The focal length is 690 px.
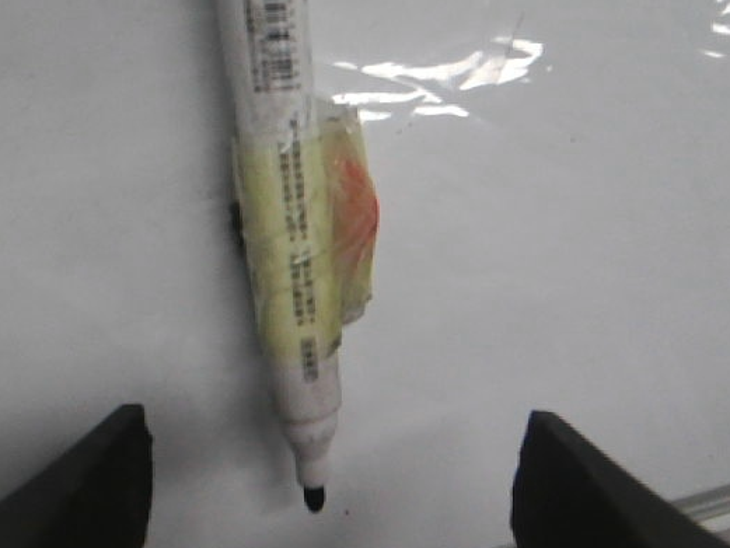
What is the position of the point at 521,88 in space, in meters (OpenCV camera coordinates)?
(0.035, -0.041, 0.154)

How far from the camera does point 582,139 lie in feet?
0.525

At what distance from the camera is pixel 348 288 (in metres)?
0.151

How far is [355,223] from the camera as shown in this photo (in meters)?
0.145

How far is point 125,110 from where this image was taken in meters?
0.146

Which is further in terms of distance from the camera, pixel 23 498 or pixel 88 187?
pixel 88 187

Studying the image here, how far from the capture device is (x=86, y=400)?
16.4cm

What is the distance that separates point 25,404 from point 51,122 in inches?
2.64

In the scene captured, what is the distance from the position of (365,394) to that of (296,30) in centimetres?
9.0

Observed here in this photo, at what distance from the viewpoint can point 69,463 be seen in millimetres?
90

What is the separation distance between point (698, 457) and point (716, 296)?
47mm

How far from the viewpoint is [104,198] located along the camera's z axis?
15.1 centimetres

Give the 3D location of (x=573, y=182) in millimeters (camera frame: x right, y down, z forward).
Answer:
(48, -21, 163)

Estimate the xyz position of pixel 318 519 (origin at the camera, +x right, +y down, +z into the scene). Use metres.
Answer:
(-0.012, 0.064, 0.182)

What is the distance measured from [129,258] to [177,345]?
0.024 meters

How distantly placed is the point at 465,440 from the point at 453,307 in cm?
3.8

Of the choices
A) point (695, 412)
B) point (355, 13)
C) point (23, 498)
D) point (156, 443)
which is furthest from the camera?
point (695, 412)

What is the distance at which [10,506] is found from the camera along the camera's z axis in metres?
0.080

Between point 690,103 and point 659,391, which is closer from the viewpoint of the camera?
point 690,103

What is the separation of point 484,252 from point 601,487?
0.082 m

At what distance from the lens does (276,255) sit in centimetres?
13.4

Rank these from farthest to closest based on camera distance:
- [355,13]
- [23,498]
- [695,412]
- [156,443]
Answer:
[695,412], [156,443], [355,13], [23,498]

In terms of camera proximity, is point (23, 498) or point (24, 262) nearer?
point (23, 498)
